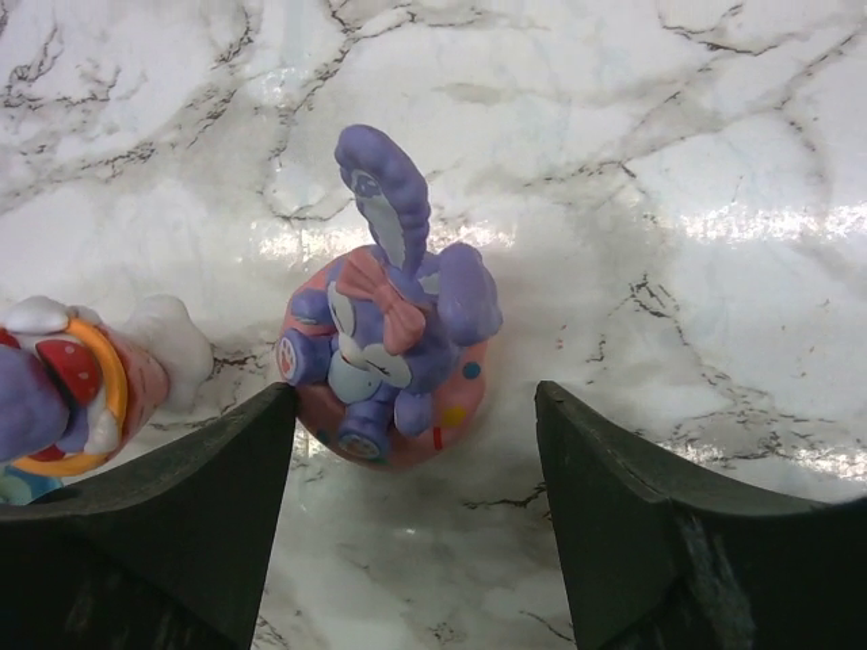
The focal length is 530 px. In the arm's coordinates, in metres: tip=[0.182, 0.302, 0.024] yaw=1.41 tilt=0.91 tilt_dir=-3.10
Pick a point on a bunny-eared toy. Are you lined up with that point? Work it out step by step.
Bunny-eared toy: at (389, 328)
Spot straight below the gripper: (415, 398)
Gap right in the picture ≈ 0.005 m (as if seen from straight overhead; perspective puts the point's pixel left of the landing spot)
Gap up in the picture ≈ 0.019 m
Picture right, in the arm's axes = (cos(yaw), sin(yaw)) = (cos(1.41), sin(1.41)) = (0.160, 0.987)
Picture up, in the arm's axes = (-sin(yaw), cos(yaw)) = (-0.987, 0.160)
Move = gap right × picture right + gap up × picture up = 0.005 × (0.160, 0.987) + 0.019 × (-0.987, 0.160) = (-0.018, 0.008) m
New position = tip + move = (0.182, 0.302) + (-0.018, 0.008) = (0.164, 0.310) m
Length of the move = √((-0.018)² + 0.008²) = 0.01970 m
Lined up (within 0.02 m)? 0.01970 < 0.02, so yes
